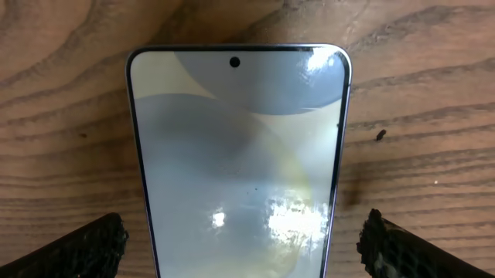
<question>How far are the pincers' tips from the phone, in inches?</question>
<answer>1.1</answer>
